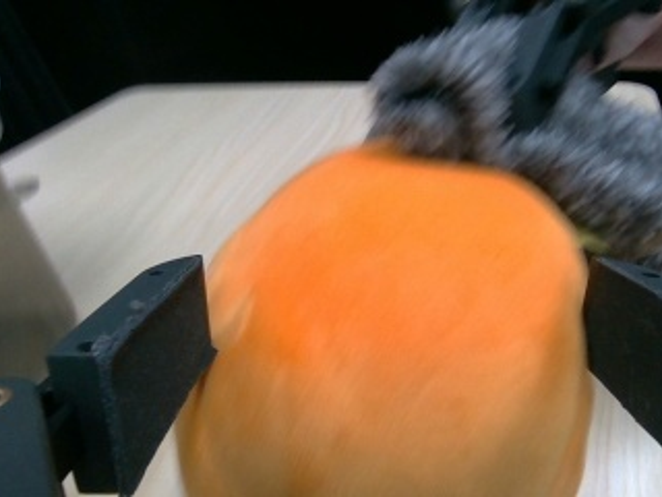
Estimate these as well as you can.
Q: Next: pixel (257,408) or pixel (98,34), which is closer to the camera? Answer in a sentence.
A: That's pixel (257,408).
Q: Calculate the distance from pixel (5,280) to pixel (205,417). No need to be exact. Answer in a sentence.
A: They're about 17 cm apart.
Q: Estimate how far from the lens pixel (205,417) is. No need to be exact. Answer in a sentence.
A: The camera is 9 cm from pixel (205,417).
Q: Which is nearer to the camera, would you say: pixel (63,40) or pixel (5,280)? Answer in a sentence.
A: That would be pixel (5,280).
Q: how far pixel (257,408) from pixel (98,34)
No need to be exact. Tell me briefly.
A: Around 155 cm, point to point.
Q: What distance is pixel (71,73) from the camera at? No need to be exact. Tell me briefly.
A: Around 134 cm.
